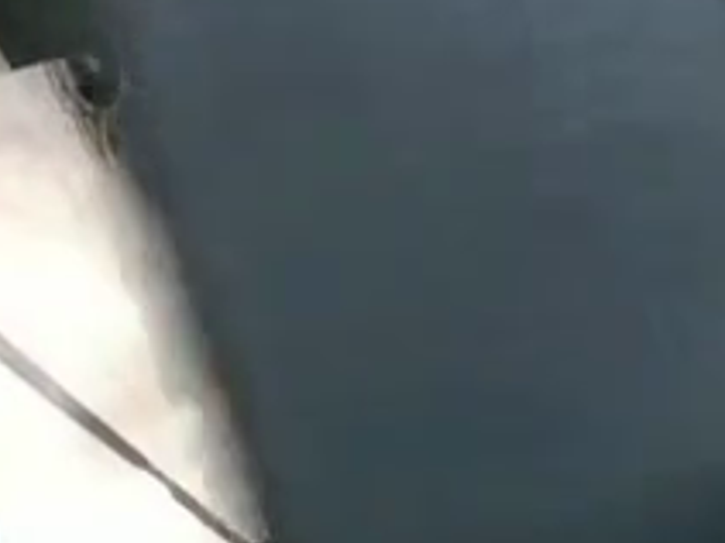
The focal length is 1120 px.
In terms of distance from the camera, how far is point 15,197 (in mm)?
3532

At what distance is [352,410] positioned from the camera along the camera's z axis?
0.300ft

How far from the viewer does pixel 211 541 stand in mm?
4454

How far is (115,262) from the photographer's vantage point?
4235 mm

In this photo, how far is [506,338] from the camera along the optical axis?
95 millimetres

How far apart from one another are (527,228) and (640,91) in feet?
0.057

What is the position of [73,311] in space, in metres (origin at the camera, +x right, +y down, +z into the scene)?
(-0.873, 0.130, 3.734)

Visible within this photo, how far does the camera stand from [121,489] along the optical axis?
12.133ft

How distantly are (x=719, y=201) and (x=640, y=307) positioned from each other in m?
0.013

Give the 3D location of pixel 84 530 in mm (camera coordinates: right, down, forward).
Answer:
(-757, 733, 3305)

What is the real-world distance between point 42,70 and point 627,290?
4121mm

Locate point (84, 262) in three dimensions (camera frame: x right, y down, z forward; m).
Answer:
(-0.882, -0.021, 3.921)

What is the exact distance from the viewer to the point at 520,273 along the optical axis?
9.6 centimetres

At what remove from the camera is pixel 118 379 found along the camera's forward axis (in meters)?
3.945

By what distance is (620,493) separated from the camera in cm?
9.7

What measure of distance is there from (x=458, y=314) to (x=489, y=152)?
0.047 feet
